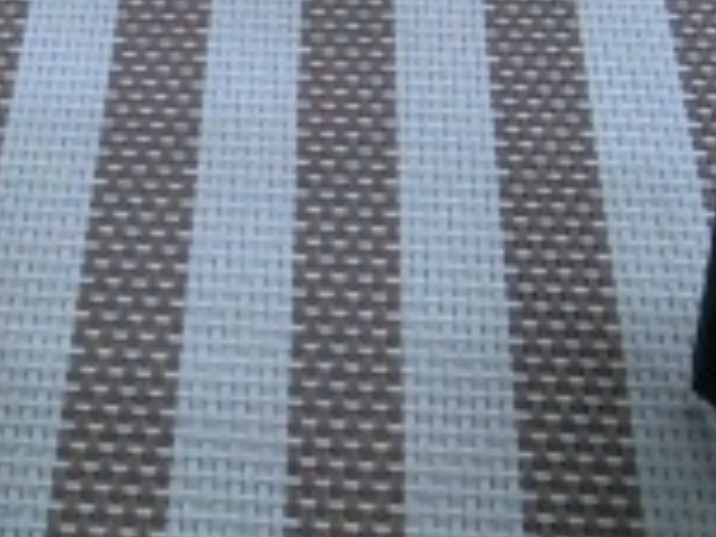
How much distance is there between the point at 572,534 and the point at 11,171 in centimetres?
6.9

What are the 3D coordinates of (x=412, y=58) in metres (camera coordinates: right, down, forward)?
(0.006, -0.025, 0.123)

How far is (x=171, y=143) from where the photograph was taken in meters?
0.115

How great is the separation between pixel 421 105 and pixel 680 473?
0.154 ft

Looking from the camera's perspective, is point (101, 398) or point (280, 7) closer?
point (101, 398)

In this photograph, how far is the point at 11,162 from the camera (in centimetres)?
11.1

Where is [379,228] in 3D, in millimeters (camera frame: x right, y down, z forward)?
(2, -5, 113)

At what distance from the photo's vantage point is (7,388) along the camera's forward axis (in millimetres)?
102

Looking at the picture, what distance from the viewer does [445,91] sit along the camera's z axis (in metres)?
0.121

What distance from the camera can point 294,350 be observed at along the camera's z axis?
107mm

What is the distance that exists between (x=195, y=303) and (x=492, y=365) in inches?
1.22

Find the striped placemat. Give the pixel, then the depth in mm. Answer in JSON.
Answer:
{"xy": [440, 63], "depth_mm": 123}

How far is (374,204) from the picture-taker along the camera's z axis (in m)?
0.114

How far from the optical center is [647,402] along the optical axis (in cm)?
10.9

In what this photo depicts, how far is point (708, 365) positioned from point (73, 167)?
6.9cm

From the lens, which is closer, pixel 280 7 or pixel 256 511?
pixel 256 511

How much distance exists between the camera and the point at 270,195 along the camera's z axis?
0.372ft
